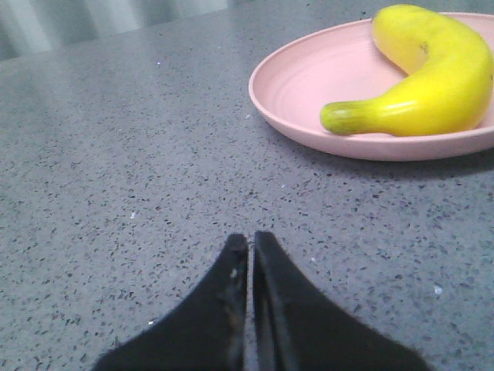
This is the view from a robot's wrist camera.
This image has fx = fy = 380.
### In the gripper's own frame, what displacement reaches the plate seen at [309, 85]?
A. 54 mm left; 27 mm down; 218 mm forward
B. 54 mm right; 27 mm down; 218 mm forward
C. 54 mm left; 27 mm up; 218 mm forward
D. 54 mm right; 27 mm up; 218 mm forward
D. 54 mm right; 27 mm up; 218 mm forward

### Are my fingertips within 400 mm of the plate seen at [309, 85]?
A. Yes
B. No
A. Yes

